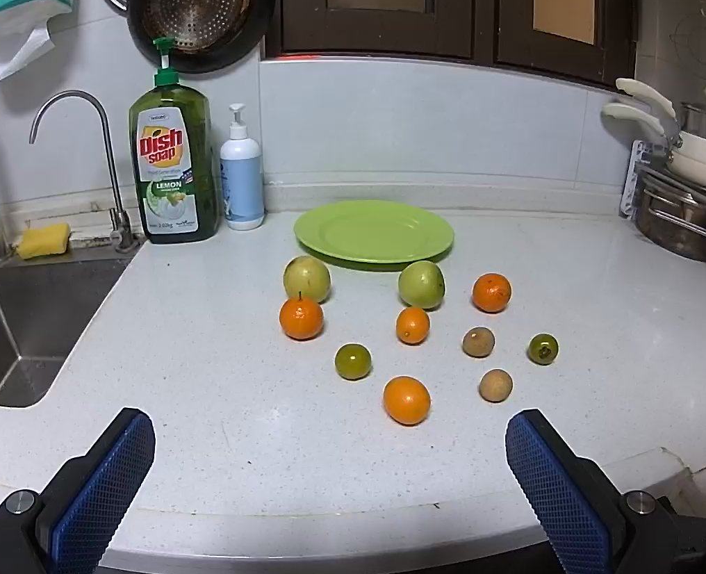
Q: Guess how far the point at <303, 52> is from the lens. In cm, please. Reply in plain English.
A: I'd say 63.8 cm.
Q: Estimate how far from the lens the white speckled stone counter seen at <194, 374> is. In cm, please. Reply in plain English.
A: 34.1 cm.
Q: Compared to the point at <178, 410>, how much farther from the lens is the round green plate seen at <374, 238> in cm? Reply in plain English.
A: 28.9 cm, approximately.
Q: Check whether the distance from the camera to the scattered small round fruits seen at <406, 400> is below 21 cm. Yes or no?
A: No.
